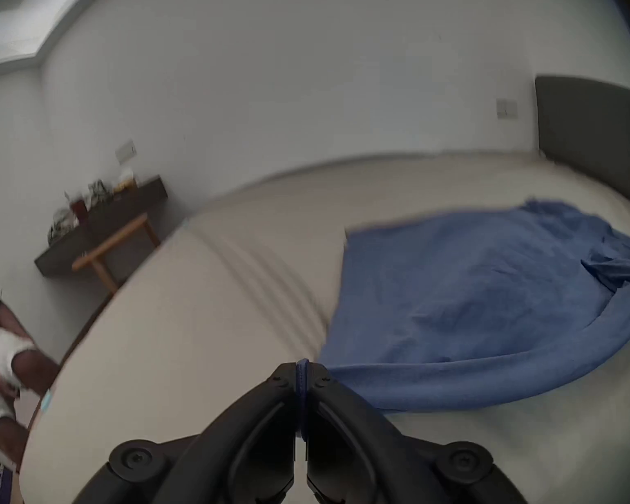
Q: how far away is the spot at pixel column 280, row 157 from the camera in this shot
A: About 110cm.
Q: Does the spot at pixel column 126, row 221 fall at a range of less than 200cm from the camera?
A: yes
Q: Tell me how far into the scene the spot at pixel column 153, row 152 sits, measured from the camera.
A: The spot at pixel column 153, row 152 sits about 105cm away.
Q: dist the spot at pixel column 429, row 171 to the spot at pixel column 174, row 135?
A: roughly 125cm
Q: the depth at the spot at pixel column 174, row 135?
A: 101cm.
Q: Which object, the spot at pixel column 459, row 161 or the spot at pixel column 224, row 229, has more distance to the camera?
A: The spot at pixel column 459, row 161 is farther.
